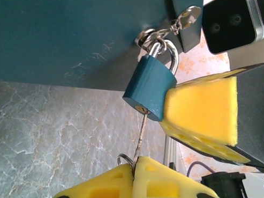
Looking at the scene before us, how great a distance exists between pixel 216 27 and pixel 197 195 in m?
0.144

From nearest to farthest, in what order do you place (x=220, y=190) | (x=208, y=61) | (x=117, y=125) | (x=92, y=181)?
(x=92, y=181), (x=117, y=125), (x=220, y=190), (x=208, y=61)

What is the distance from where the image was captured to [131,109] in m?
0.343

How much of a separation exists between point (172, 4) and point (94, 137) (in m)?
0.150

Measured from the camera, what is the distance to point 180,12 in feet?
0.333

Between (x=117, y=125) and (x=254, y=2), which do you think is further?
(x=117, y=125)

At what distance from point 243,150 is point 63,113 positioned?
0.128m

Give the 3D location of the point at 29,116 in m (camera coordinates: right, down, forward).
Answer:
(-0.065, 0.011, 0.134)

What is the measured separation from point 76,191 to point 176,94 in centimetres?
6.5

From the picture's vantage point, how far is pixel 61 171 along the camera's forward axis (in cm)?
15.1

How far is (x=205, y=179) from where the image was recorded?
1.461 ft

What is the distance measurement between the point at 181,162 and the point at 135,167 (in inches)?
27.56

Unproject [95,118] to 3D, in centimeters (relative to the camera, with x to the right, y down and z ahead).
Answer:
(-3.8, 2.0, 21.8)

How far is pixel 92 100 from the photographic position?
0.220 meters

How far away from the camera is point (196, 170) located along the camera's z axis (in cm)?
77.1

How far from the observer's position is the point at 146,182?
2.74 inches

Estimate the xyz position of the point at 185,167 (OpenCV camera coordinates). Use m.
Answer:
(0.199, 0.253, 0.792)

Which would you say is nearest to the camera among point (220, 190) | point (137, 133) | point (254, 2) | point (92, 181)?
point (92, 181)

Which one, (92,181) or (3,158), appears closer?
(92,181)

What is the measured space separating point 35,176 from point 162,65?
10.1 centimetres

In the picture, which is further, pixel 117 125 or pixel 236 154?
pixel 117 125

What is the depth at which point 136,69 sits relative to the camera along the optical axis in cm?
9.8

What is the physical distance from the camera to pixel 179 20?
10.5 cm
